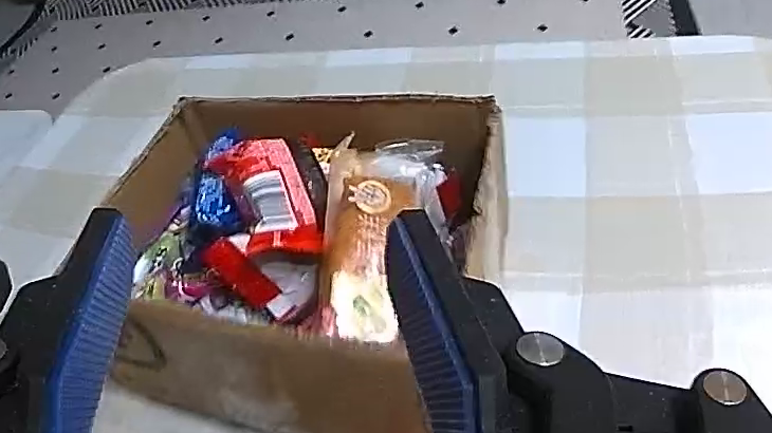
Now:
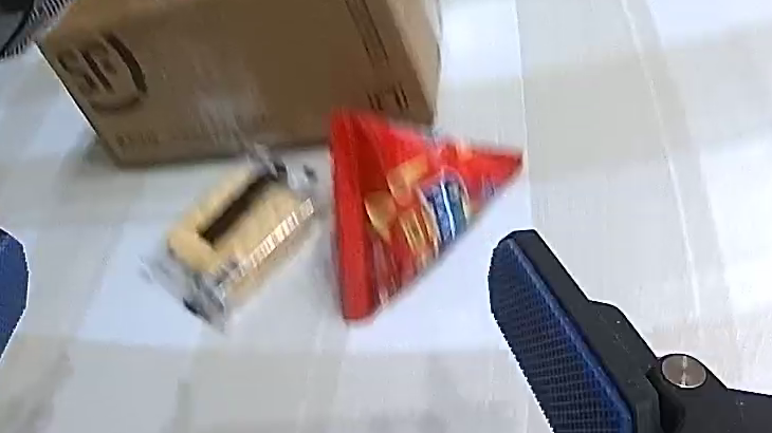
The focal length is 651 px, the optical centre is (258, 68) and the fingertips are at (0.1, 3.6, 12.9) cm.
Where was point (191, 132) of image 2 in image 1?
[207, 404]
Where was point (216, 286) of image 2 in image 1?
out of view
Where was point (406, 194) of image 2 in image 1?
out of view
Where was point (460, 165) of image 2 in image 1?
out of view
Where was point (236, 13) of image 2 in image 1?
[285, 354]
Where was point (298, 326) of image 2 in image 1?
out of view
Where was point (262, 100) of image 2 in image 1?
[293, 409]
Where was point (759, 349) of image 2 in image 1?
out of view
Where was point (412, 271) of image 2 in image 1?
out of view
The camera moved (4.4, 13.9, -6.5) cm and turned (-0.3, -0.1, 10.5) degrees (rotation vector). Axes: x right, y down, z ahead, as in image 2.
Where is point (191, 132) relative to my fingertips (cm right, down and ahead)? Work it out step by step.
In image 1: (207, 404)
Lens distortion: too large to triangulate
Depth: about 37.6 cm
Right of the camera = (x - centre x) * depth / focal length = (191 - 258) * 37.6 / 651 = -3.9 cm
Down from the camera = (y - centre y) * depth / focal length = (132 - 68) * 37.6 / 651 = 3.7 cm
Offset = (right, down, depth) - fingertips = (-3.9, 3.7, 37.6) - (0.1, 3.6, 12.9) = (-4.0, 0.1, 24.7) cm
Between the fingers? no
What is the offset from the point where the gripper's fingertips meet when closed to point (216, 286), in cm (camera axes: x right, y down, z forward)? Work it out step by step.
In image 1: out of view, so can't triangulate
Depth: about 29.6 cm
Right of the camera: about -2.0 cm
Down from the camera: about 10.3 cm
Offset = (right, down, depth) - fingertips = (-2.0, 10.3, 29.6) - (0.1, 3.6, 12.9) = (-2.1, 6.7, 16.7) cm
Between the fingers? no
